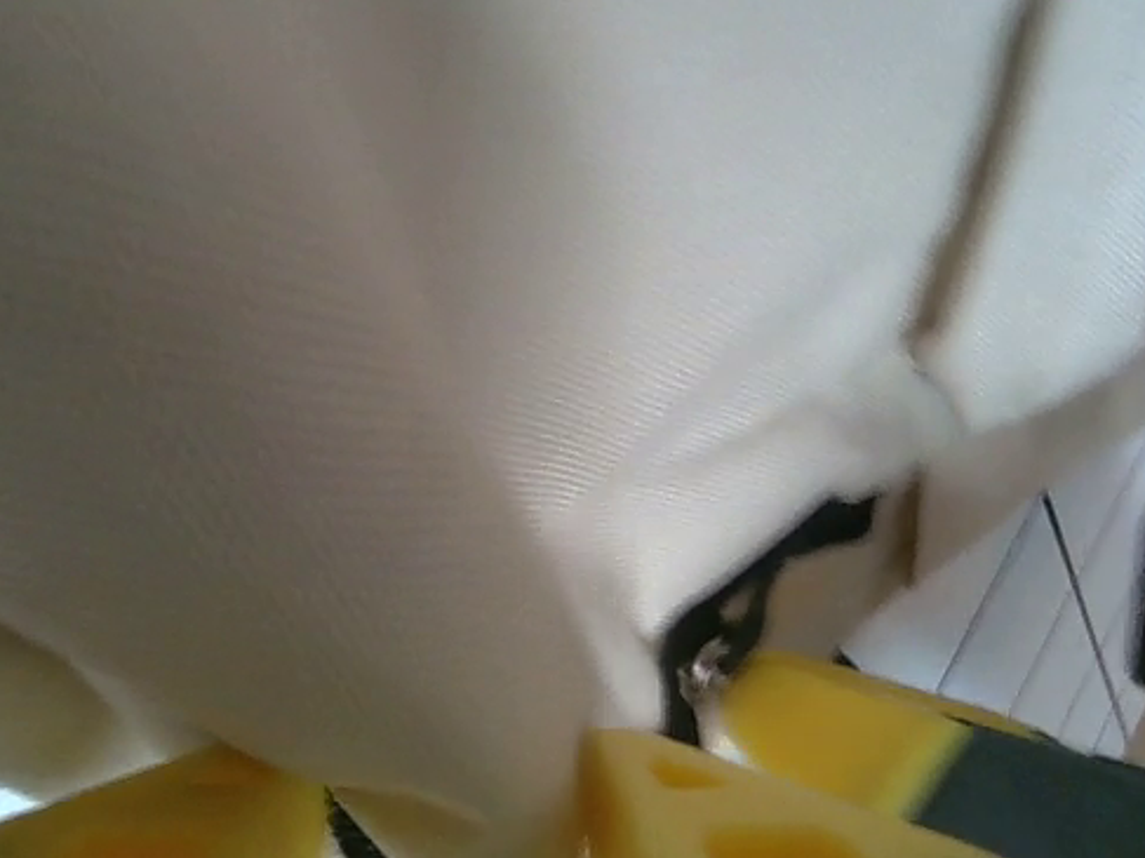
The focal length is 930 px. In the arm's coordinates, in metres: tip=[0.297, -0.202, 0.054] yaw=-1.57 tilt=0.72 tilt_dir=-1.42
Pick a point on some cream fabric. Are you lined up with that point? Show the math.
Cream fabric: pixel (469, 638)
Going straight down, the gripper lands at: (456, 769)
Error right in the picture ≈ -0.003 m
Error up in the picture ≈ 0.019 m
Picture right, in the arm's axes = (cos(yaw), sin(yaw)) = (cos(-1.57), sin(-1.57)) = (0.001, -1.000)
Picture up, in the arm's axes = (-sin(yaw), cos(yaw)) = (1.000, 0.001)
Move = error right × picture right + error up × picture up = -0.003 × (0.001, -1.000) + 0.019 × (1.000, 0.001) = (0.019, 0.003) m
New position = tip + move = (0.297, -0.202) + (0.019, 0.003) = (0.316, -0.199) m
Length of the move = √(0.019² + 0.003²) = 0.019 m
Lined up (within 0.02 m)? 0.019 < 0.02, so yes
